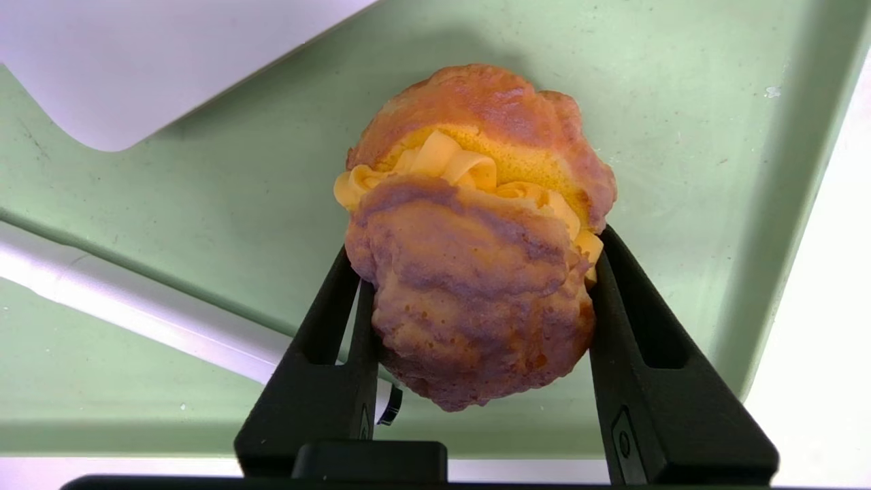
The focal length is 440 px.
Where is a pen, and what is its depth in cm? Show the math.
Pixel: (135, 299)
Endpoints: (126, 329), (147, 277)
Span in pixels = sqrt((147 - 126)**2 + (329 - 277)**2) = 56 px
True span ~ 1.8 cm
Depth = focal length * true span / span in pixels = 440 * 1.8 / 56 = 14.1 cm
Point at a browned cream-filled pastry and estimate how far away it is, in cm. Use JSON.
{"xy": [470, 272], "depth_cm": 8.6}
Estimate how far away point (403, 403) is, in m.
0.169
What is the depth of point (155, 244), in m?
0.145
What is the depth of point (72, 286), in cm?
13.7
